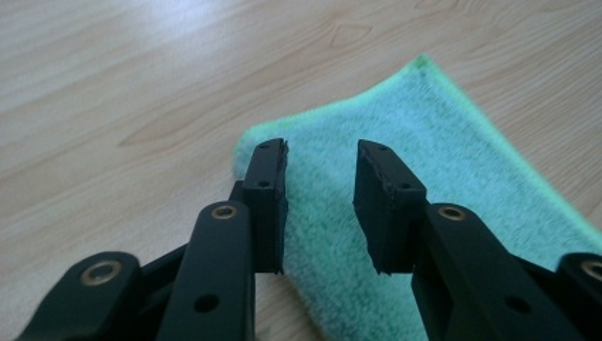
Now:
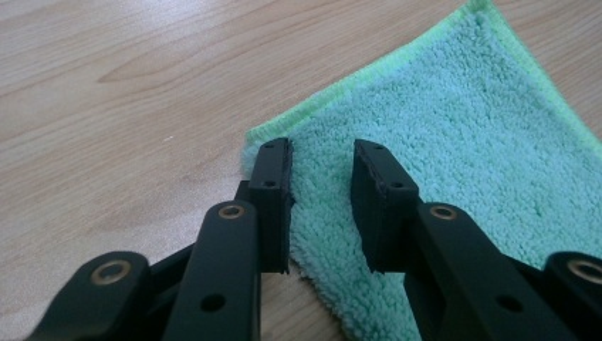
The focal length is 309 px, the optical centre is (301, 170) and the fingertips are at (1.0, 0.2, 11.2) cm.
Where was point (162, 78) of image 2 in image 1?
[171, 140]
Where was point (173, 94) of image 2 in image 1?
[180, 154]
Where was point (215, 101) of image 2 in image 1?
[215, 159]
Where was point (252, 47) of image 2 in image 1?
[247, 109]
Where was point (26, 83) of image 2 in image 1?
[61, 149]
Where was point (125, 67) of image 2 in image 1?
[141, 131]
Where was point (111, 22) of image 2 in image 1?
[129, 92]
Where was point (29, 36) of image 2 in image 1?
[64, 108]
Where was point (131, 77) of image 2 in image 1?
[145, 141]
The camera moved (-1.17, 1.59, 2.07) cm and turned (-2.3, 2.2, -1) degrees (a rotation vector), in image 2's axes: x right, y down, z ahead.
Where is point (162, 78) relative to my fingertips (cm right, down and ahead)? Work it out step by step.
Match in image 1: (171, 140)
Lens distortion: small
Without the rotation = (171, 140) rotated by (2.3, -2.2, 1) degrees = (157, 124)
Parallax in y = 124 - 78 = 46 px
Pixels from centre = 124 - 170 = -46 px
Depth = (focal length · move down - pixels from centre · move ahead) / parallax = (309 · 1.59 - (-46) · 2.07) / 46 = (491.31 - (-95.22)) / 46 = 586.53 / 46 = 12.8 cm
Right of the camera = (x - centre x) · depth / focal length = (162 - 301) · 12.8 / 309 = -5.8 cm
Down from the camera = (y - centre y) · depth / focal length = (78 - 170) · 12.8 / 309 = -3.8 cm
From the fingertips = (right, down, depth) - fingertips = (-5.8, -3.8, 12.8) - (1.0, 0.2, 11.2) = (-6.8, -4.0, 1.6) cm
Between the fingers? no
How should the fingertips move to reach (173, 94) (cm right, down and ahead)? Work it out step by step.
Match in image 1: (180, 154)
Lens distortion: small
Without the rotation = (180, 154) rotated by (2.3, -2.2, 1) degrees = (166, 139)
Parallax in y = 139 - 94 = 45 px
Pixels from centre = 139 - 170 = -31 px
Depth = (focal length · move down - pixels from centre · move ahead) / parallax = (309 · 1.59 - (-31) · 2.07) / 45 = (491.31 - (-64.17)) / 45 = 555.48 / 45 = 12.3 cm
Right of the camera = (x - centre x) · depth / focal length = (173 - 301) · 12.3 / 309 = -5.1 cm
Down from the camera = (y - centre y) · depth / focal length = (94 - 170) · 12.3 / 309 = -3.0 cm
From the fingertips = (right, down, depth) - fingertips = (-5.1, -3.0, 12.3) - (1.0, 0.2, 11.2) = (-6.1, -3.2, 1.1) cm
Between the fingers? no
